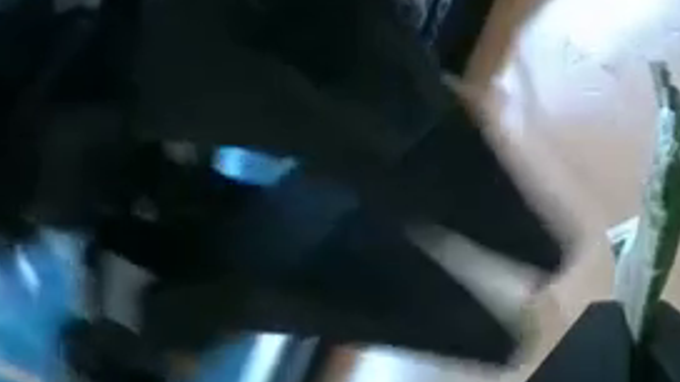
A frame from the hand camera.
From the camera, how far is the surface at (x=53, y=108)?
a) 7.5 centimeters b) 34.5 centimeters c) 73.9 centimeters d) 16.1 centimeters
d)
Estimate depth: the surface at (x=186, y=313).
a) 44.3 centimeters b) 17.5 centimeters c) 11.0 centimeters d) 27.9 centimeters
b)
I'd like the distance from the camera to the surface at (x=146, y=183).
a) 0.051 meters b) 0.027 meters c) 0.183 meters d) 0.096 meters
c)
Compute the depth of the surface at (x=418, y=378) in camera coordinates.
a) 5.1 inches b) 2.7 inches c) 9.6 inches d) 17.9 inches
d)
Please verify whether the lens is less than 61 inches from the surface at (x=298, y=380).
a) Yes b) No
a)
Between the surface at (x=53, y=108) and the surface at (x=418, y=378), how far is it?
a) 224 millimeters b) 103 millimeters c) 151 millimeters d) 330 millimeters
d)
